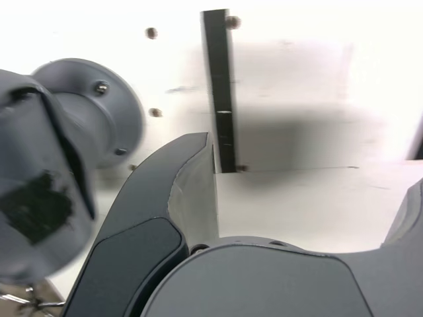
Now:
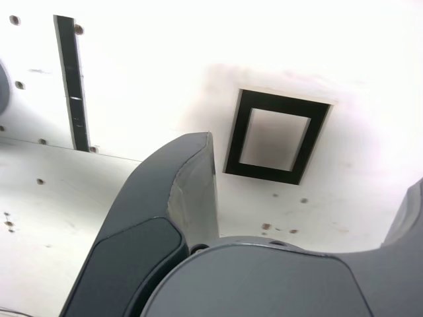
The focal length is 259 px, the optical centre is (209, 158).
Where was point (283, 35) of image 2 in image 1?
out of view
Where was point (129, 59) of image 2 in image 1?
[298, 45]
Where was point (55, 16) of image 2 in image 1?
[202, 13]
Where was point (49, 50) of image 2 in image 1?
[192, 59]
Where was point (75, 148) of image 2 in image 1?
[219, 171]
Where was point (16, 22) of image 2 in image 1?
[152, 35]
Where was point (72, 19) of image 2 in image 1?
[224, 11]
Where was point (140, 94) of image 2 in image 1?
[309, 86]
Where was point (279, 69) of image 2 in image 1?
out of view
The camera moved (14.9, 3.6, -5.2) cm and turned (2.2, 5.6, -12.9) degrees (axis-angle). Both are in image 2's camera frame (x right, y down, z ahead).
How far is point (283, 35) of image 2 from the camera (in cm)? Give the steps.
In image 1: out of view, so can't triangulate
Estimated depth ≈ 24.1 cm
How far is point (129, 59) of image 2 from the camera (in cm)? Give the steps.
In image 1: (298, 45)
Lens distortion: small
Corrected for the turn = (298, 45) rotated by (-2.2, -5.6, 12.9) degrees = (290, 79)
Shift in x = 290 − 129 = 161 px
Pixels from centre = 290 − 209 = 81 px
Depth = (focal length × move right − pixels from centre × move ahead) ÷ shift = (259 × 14.9 − 81 × (-5.2)) ÷ 161 = (3859.1 − (-421.2)) ÷ 161 = 4280.3 ÷ 161 = 26.6 cm
